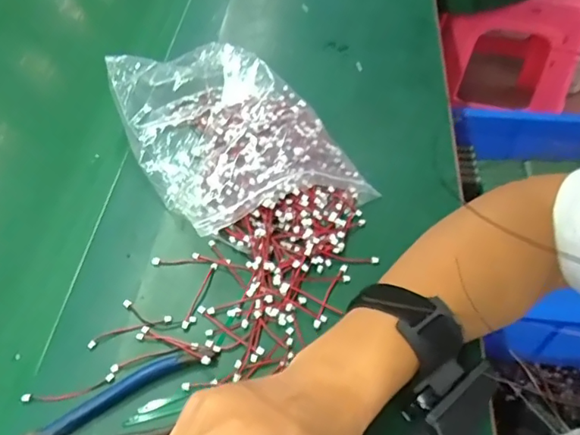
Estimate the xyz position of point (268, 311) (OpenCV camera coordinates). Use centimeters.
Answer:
(-1.6, 6.6, 36.5)

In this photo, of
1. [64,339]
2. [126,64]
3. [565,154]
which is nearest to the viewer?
[64,339]

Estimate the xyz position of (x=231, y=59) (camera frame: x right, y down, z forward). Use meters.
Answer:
(-0.058, -0.158, 0.517)

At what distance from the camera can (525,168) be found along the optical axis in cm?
90.6

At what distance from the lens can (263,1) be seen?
2.070 ft

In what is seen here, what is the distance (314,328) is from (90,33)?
1.294 metres

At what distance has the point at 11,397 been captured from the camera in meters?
0.326

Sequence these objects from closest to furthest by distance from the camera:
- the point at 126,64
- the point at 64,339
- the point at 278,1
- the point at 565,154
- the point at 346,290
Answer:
the point at 64,339 → the point at 346,290 → the point at 126,64 → the point at 278,1 → the point at 565,154

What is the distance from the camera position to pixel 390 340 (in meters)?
0.283

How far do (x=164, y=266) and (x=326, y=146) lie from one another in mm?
172

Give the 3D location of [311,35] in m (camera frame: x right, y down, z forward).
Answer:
(0.024, -0.205, 0.586)

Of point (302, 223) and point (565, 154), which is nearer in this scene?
point (302, 223)

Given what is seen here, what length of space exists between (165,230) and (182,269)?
0.042m

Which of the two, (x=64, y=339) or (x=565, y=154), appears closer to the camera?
(x=64, y=339)

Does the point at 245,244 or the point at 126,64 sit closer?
the point at 245,244

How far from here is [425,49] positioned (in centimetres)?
53.9

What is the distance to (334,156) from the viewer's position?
456mm

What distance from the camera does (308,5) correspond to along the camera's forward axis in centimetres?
60.8

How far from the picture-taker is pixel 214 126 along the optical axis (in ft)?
1.525

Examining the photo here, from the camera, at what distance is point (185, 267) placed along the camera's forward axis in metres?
0.390

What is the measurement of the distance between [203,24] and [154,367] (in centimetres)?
100.1

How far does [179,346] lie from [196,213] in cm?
11.4

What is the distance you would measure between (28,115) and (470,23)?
1244mm
